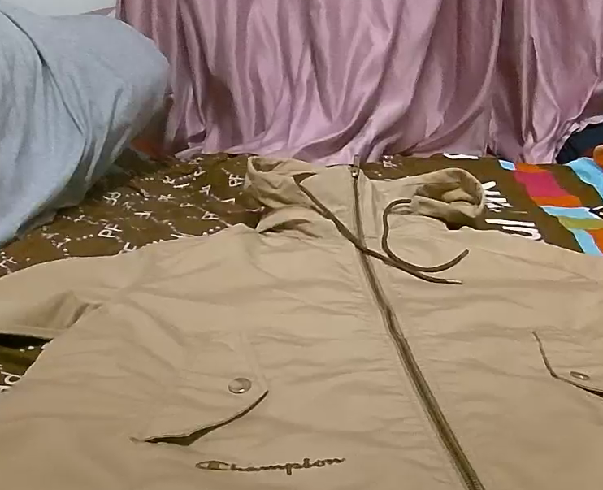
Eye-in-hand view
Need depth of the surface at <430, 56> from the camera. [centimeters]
The camera is 134.4 centimeters from the surface at <430, 56>.
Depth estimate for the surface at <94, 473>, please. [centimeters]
It's 27.8 centimeters away.
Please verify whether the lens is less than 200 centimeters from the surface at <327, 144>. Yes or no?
yes
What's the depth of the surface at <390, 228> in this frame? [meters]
Roughly 0.692 meters from the viewpoint.
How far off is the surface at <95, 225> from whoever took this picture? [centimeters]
About 80.0 centimeters.
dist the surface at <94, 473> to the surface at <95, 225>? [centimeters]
Somewhere around 57.0 centimeters.
